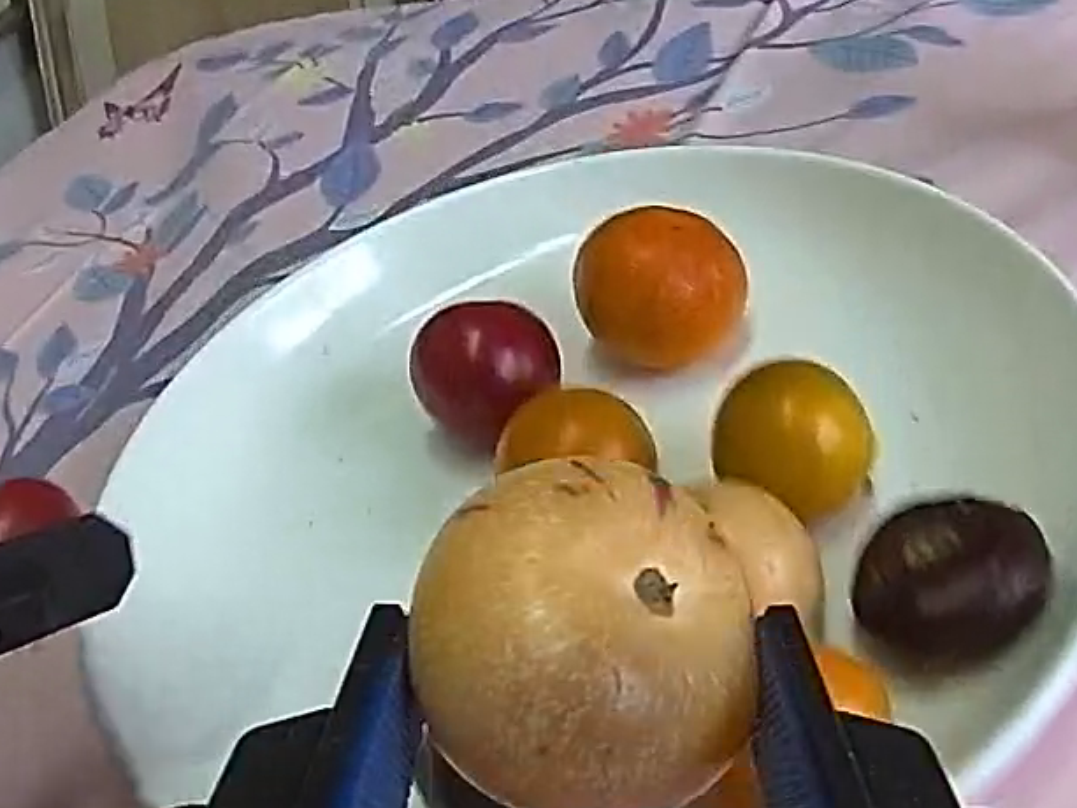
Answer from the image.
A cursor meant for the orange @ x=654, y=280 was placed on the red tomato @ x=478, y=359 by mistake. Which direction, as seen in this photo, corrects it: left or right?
right
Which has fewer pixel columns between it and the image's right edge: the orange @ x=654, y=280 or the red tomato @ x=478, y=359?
the orange
